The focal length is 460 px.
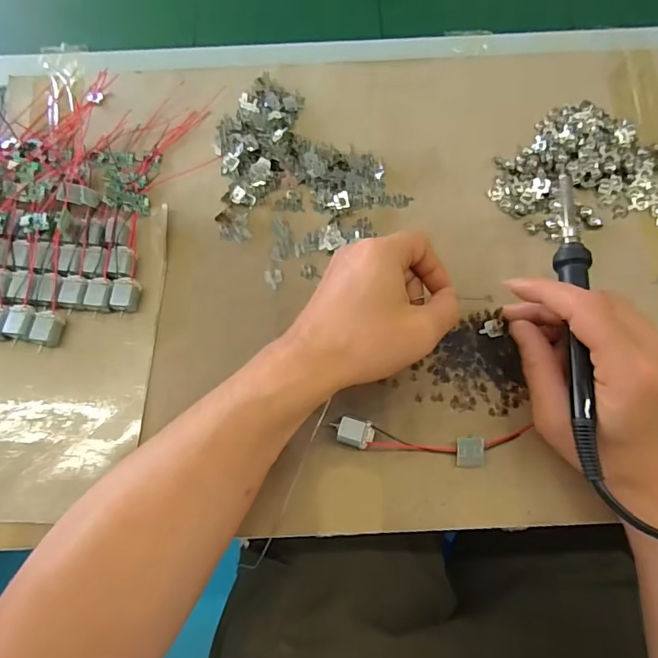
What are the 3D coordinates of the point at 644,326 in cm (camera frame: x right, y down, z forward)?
(18.4, -0.1, 26.8)

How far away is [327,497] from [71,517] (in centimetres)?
15.3

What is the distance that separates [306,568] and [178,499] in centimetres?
18.3

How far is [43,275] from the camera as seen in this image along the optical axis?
0.344m

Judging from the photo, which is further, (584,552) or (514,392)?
(584,552)

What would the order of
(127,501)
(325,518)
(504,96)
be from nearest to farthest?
1. (127,501)
2. (325,518)
3. (504,96)

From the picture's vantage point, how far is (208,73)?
0.413m

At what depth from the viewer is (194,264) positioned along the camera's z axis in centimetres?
35.6

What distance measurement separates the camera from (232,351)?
0.343m

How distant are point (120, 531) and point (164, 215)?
0.237 metres

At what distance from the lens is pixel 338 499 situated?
30.9 centimetres

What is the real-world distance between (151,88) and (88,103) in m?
0.056

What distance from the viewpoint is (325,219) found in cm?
37.6

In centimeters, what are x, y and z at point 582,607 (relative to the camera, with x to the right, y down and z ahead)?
(24.0, 26.4, 43.5)

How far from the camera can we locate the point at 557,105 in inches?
16.04

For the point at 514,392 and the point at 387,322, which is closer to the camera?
the point at 387,322

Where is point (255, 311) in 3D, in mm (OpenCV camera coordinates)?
(-57, -13, 353)

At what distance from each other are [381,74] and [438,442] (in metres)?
0.329

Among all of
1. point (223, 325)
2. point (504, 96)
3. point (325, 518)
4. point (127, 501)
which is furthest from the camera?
point (504, 96)

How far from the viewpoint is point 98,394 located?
1.098 ft

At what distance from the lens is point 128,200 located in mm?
365

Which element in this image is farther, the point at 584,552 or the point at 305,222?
the point at 584,552

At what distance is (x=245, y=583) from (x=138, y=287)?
28.3 cm
